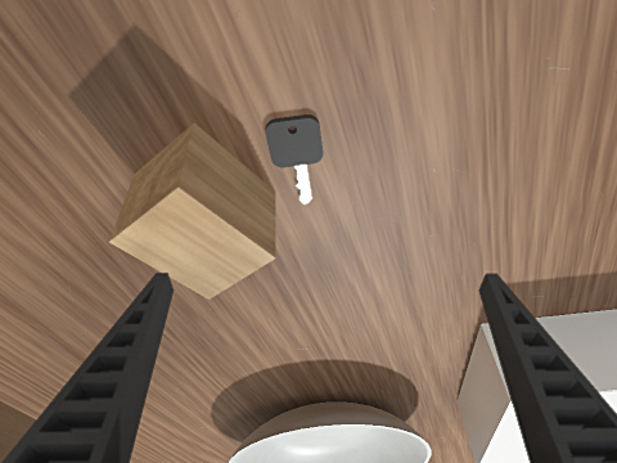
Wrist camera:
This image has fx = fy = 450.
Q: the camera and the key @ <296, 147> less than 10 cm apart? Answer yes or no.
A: no
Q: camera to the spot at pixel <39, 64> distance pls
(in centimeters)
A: Estimated at 17.4 cm.
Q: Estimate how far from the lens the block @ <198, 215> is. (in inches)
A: About 6.8 in from the camera.
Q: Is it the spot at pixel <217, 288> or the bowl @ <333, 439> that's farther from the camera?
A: The farther one is the bowl @ <333, 439>.
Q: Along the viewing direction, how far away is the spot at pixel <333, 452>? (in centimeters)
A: Estimated at 45.4 cm.
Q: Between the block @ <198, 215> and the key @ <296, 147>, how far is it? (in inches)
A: Roughly 2.2 in in a straight line.
